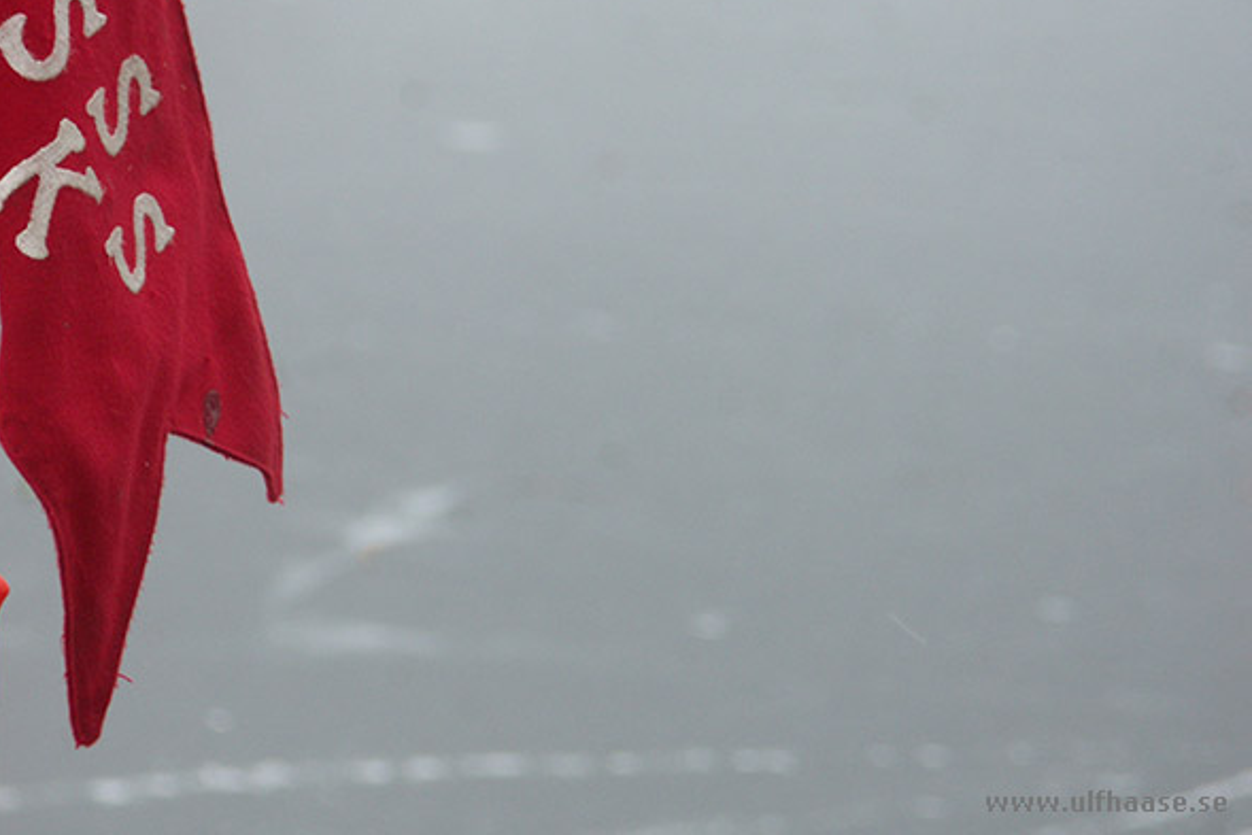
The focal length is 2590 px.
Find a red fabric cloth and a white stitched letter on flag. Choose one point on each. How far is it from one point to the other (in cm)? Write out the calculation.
Red fabric cloth: pixel (62, 128), depth ≈ 83.2 cm
White stitched letter on flag: pixel (45, 185), depth ≈ 82.0 cm
Difference in the image plane ≈ 1.9 cm
Depth difference = 83.2 − 82.0 = 1.2 cm
Total distance = √(difference in the image plane² + depth difference²) = √(1.9² + 1.2²) = 2.2 cm
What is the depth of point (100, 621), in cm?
83.3
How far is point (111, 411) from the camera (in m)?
0.83
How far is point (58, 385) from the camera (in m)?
0.81
